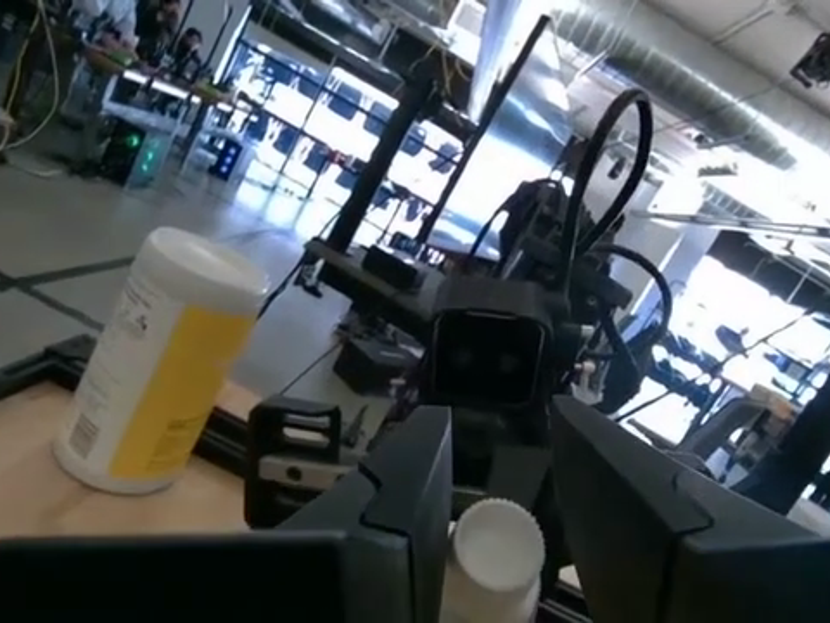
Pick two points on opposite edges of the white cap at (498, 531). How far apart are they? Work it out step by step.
True span ≈ 1.6 cm
Endpoints: (498, 499), (498, 590)
Span in pixels = 590 − 499 = 91 px
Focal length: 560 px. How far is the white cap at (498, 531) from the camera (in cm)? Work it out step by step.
Depth = focal length × true span ÷ span in pixels = 560 × 1.6 ÷ 91 = 9.8 cm
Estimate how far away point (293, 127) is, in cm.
481.5
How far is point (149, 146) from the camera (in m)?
4.410
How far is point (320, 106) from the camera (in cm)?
479.1
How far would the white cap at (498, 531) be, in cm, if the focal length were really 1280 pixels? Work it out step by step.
Depth = focal length × true span ÷ span in pixels = 1280 × 1.6 ÷ 91 = 22.5 cm
